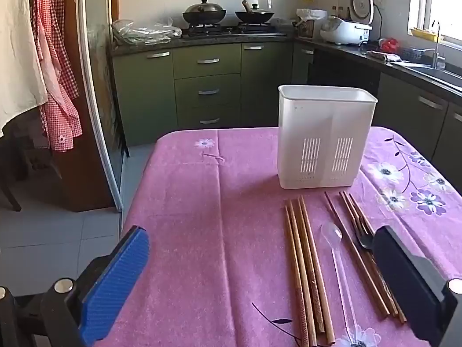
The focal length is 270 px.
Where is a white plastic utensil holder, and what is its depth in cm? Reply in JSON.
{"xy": [324, 143], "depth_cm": 39.5}
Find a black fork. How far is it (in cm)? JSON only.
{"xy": [363, 240], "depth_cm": 33.3}
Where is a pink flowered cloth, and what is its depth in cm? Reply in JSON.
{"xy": [218, 217], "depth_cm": 37.8}
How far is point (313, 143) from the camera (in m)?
0.39
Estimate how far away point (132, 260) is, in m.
0.09
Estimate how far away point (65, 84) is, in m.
0.93
